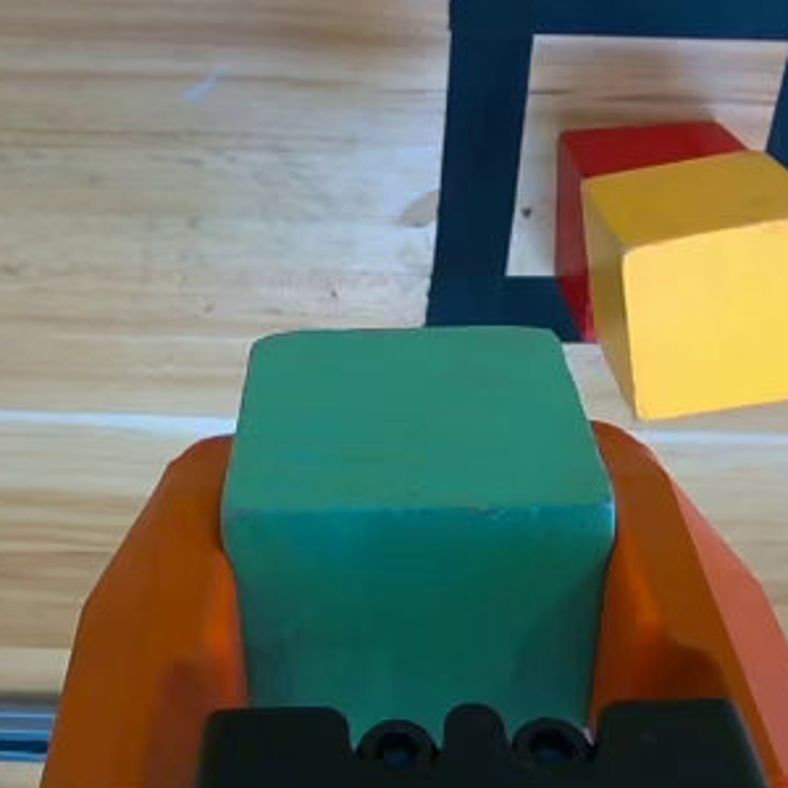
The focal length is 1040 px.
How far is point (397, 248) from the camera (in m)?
0.274
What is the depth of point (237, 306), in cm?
28.3
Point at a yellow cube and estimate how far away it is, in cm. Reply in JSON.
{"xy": [713, 250], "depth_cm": 18.9}
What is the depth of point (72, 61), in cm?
25.1
